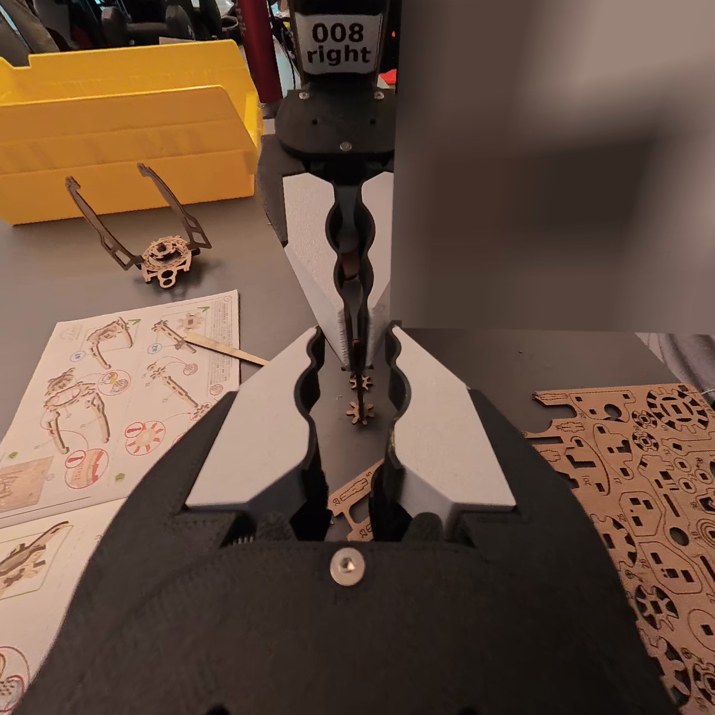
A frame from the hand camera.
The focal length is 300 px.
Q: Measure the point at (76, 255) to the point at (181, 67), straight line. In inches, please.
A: About 11.6 in.
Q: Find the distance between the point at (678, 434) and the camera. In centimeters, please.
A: About 17.3 cm.
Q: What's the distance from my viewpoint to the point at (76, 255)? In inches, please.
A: About 11.7 in.
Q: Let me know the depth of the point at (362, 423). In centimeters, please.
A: About 18.6 cm.
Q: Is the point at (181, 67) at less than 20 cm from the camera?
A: No.
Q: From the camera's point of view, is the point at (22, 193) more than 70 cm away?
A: No.
